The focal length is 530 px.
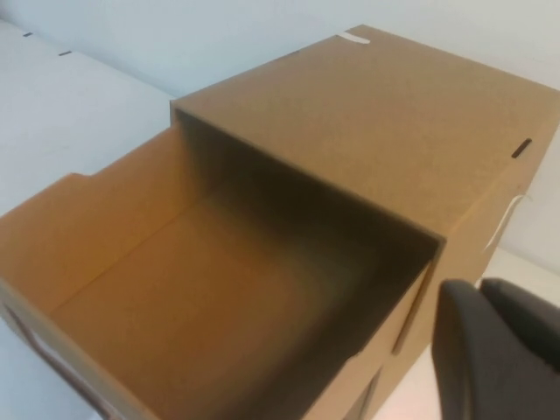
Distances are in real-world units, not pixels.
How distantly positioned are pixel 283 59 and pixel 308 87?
68mm

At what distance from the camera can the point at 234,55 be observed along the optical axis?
36.25 inches

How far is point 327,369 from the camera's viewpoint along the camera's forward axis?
450 mm

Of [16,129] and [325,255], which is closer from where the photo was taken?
[325,255]

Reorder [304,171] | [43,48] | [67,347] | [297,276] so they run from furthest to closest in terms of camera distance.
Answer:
[43,48]
[297,276]
[304,171]
[67,347]

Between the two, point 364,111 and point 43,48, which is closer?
point 364,111

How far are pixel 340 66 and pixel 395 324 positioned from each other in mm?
315

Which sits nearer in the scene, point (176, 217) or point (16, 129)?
point (176, 217)

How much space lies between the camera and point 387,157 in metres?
0.456

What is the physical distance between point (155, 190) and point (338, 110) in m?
0.197

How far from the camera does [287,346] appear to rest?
0.465 m

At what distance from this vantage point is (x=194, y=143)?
543 mm

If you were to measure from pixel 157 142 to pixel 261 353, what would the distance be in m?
0.218

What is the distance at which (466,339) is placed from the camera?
90mm

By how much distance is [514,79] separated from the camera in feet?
2.001

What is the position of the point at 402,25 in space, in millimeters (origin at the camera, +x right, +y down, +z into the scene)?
(168, -248, 692)

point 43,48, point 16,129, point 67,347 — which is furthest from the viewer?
point 43,48

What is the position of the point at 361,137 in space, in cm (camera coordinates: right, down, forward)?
(8.0, -7.1, 47.7)

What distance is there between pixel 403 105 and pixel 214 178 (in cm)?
21.9

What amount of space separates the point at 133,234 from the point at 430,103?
1.080 feet

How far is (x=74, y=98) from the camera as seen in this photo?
3.545 ft

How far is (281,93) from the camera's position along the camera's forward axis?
0.531m

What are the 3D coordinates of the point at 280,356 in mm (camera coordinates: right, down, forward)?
(6, 122, 459)
